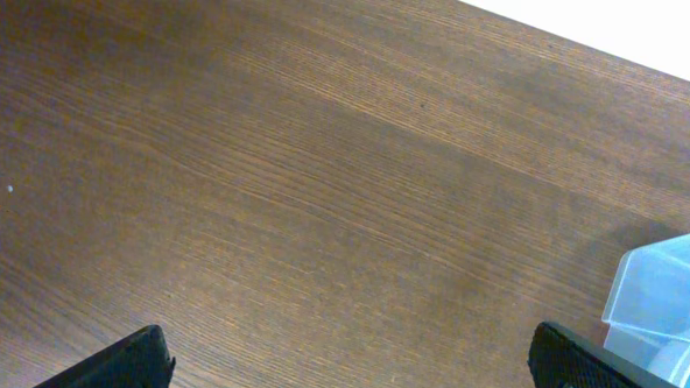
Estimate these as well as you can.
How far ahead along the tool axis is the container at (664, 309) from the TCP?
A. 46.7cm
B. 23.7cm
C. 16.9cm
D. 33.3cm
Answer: C
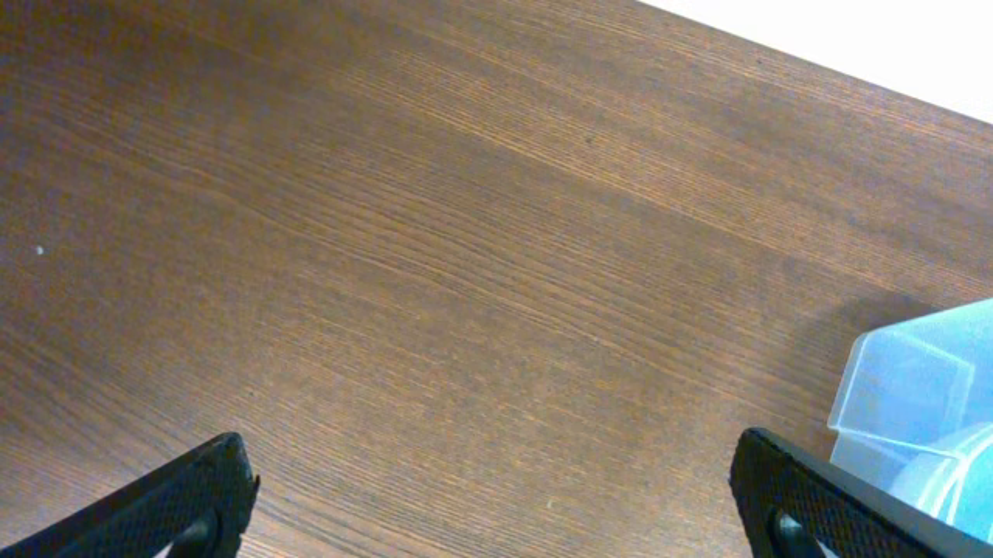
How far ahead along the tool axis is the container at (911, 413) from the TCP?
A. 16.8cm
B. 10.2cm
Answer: A
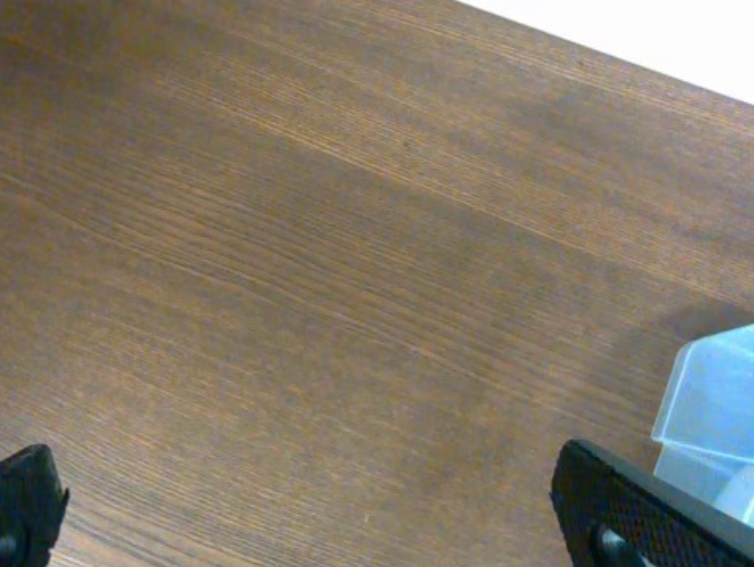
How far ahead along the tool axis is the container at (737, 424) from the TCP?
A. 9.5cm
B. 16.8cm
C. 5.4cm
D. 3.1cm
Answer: B
